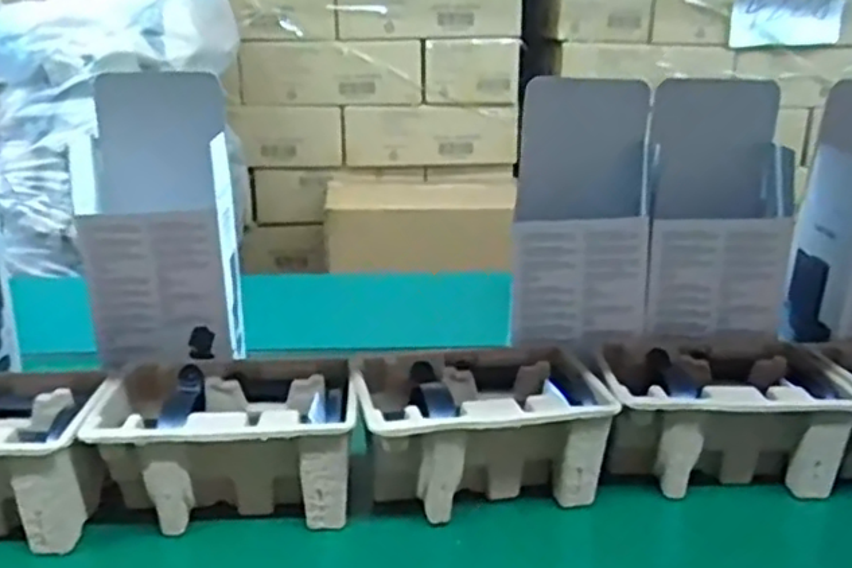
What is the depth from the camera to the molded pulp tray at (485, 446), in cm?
72.2
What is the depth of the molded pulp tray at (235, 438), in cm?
68.7
